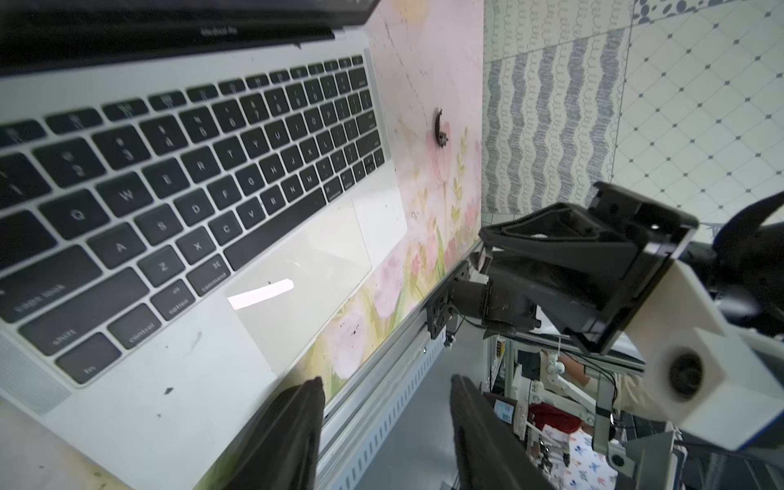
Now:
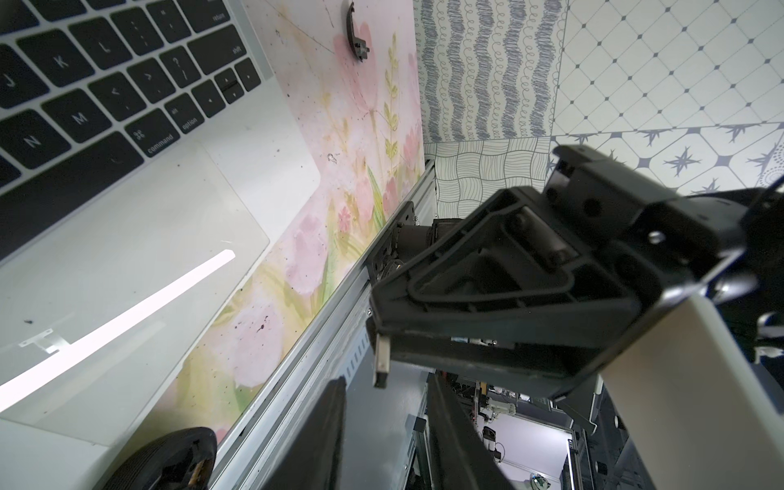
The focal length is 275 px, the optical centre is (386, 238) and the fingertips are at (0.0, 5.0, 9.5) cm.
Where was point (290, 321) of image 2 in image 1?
[370, 335]
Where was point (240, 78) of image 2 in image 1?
[375, 160]
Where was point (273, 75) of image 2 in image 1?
[391, 158]
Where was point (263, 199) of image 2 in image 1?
[374, 237]
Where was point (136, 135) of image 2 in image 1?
[326, 190]
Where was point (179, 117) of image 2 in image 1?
[344, 181]
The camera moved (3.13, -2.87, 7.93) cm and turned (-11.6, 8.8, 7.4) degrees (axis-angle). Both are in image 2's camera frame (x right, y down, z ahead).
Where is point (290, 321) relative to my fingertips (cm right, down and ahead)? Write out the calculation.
Match in image 1: (370, 335)
Lens distortion: small
With the camera's turn undone = (370, 335) rotated by (11.6, -8.8, -7.4) degrees = (338, 281)
Disparity in x = 338 - 290 = 48 px
Pixels from centre = 338 - 386 = -48 px
Depth = (focal length * move right - pixels from centre * move ahead) / disparity = (275 * 3.13 - (-48) * 7.93) / 48 = (860.75 - (-380.64)) / 48 = 1241.39 / 48 = 25.9 cm
Right of the camera: about -9.1 cm
Down from the camera: about 7.3 cm
Offset = (right, down, depth) - fingertips = (-9.1, 7.3, 25.9) - (0.0, 5.0, 9.5) = (-9.1, 2.3, 16.4) cm
Between the fingers? no
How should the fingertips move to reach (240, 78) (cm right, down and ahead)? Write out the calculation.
Match in image 1: (375, 160)
Lens distortion: small
With the camera's turn undone = (375, 160) rotated by (11.6, -8.8, -7.4) degrees = (314, 98)
Disparity in x = 314 - 240 = 74 px
Pixels from centre = 314 - 386 = -72 px
Depth = (focal length * move right - pixels from centre * move ahead) / disparity = (275 * 3.13 - (-72) * 7.93) / 74 = (860.75 - (-570.96)) / 74 = 1431.71 / 74 = 19.3 cm
Right of the camera: about -10.3 cm
Down from the camera: about -10.5 cm
Offset = (right, down, depth) - fingertips = (-10.3, -10.5, 19.3) - (0.0, 5.0, 9.5) = (-10.3, -15.5, 9.8) cm
Between the fingers? no
